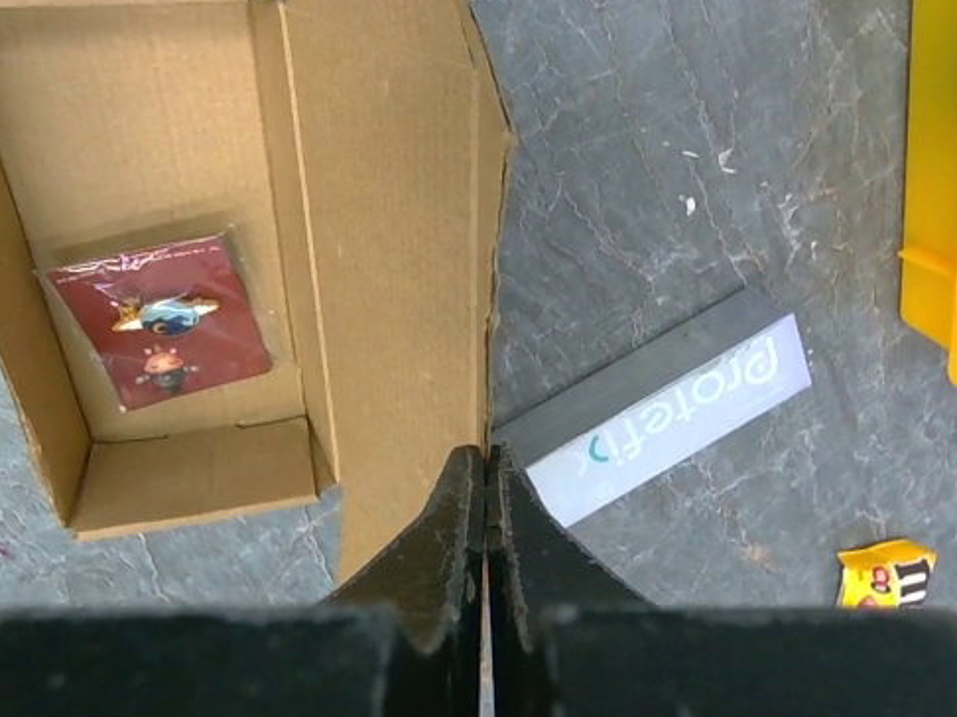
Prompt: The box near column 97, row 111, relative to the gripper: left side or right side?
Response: left

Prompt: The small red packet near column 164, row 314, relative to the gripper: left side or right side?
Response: left

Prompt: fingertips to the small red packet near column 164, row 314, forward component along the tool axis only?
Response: 119 millimeters

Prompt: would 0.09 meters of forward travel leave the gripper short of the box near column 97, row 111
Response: yes

